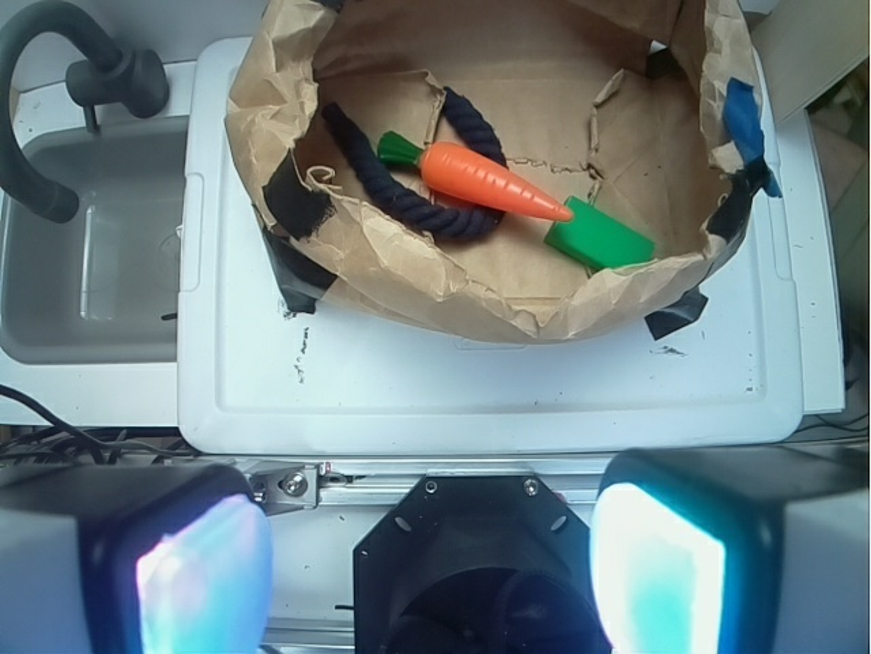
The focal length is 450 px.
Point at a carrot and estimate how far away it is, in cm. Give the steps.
Position in the image: (455, 170)
Edge pixels: (469, 200), (483, 157)
Size in the image = √((483 − 469)² + (200 − 157)²) = 45 px
Actual size ≈ 2.6 cm
Depth = focal length × actual size ÷ size in the image = 450 × 2.6 ÷ 45 = 26.0 cm
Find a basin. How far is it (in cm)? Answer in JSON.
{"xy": [89, 289], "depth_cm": 38.6}
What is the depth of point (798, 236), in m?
0.29
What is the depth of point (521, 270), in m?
0.28
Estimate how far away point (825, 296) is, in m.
0.29
